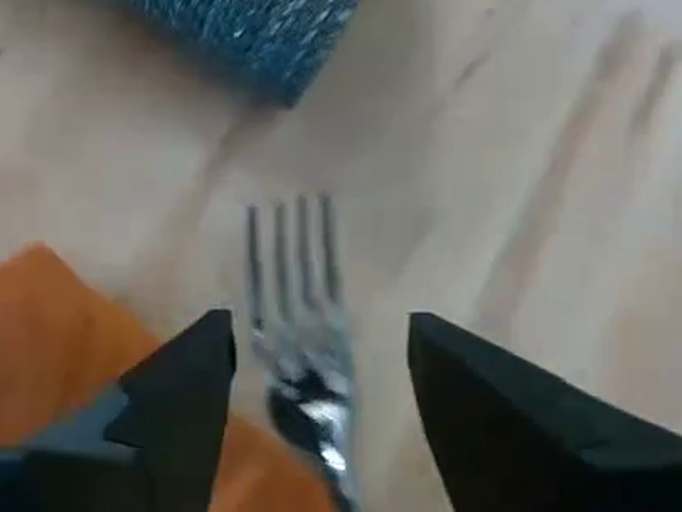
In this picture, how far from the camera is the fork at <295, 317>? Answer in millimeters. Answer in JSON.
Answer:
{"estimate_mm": 146}
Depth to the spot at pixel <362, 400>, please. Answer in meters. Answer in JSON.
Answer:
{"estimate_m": 0.151}
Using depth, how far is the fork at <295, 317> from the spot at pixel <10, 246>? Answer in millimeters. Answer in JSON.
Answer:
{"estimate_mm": 73}
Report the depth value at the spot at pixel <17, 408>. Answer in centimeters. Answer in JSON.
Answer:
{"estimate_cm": 10.8}
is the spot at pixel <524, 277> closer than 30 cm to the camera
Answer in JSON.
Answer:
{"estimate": true}
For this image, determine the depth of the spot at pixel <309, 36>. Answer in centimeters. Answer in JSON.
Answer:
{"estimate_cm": 12.5}
